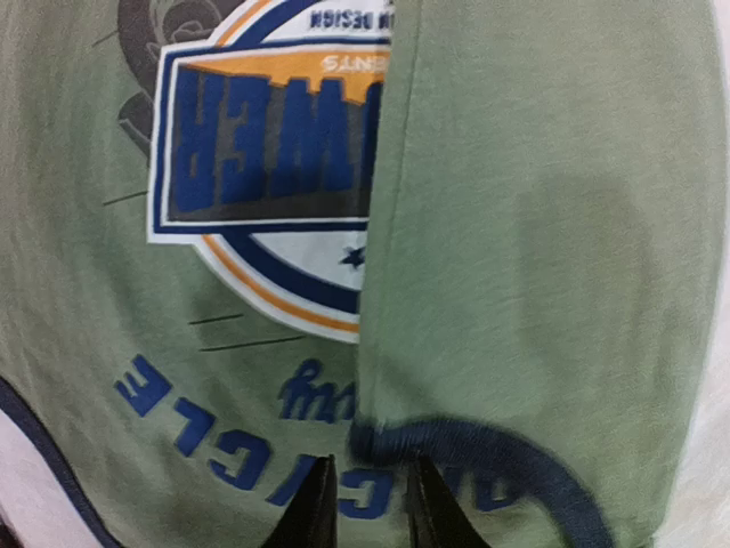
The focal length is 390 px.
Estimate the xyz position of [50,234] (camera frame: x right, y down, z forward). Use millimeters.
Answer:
(-116, -14, 110)

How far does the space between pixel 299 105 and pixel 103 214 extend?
0.075m

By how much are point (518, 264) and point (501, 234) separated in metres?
0.010

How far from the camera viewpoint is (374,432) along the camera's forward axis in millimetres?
120

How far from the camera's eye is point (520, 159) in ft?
0.350

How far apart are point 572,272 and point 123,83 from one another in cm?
15.8

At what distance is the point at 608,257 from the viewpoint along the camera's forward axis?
0.361ft

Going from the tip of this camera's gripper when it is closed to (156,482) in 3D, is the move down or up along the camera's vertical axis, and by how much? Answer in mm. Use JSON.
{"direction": "down", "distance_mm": 33}

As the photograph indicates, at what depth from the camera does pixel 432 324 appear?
113 mm

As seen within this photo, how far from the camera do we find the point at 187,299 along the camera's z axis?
0.114 meters

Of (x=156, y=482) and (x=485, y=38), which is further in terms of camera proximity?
(x=156, y=482)

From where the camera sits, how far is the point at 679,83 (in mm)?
100

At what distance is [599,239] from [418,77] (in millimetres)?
76

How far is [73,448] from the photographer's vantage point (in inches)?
4.93

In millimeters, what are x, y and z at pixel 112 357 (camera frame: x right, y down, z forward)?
(-92, 31, 118)

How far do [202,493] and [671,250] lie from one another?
19.8 cm

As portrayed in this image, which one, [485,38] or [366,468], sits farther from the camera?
[366,468]

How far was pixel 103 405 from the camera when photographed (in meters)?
0.121

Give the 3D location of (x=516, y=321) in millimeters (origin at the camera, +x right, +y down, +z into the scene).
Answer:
(46, 15, 113)

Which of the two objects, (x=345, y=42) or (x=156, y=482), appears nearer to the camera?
(x=345, y=42)

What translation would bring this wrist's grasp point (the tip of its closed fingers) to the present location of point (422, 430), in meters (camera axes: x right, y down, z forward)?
(0.017, -0.001, 0.026)

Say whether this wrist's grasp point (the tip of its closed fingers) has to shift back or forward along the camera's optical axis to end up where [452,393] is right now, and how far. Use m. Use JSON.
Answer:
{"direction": "forward", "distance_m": 0.023}

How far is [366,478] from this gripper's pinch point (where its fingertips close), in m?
0.037

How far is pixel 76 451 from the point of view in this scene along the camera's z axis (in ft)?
0.411
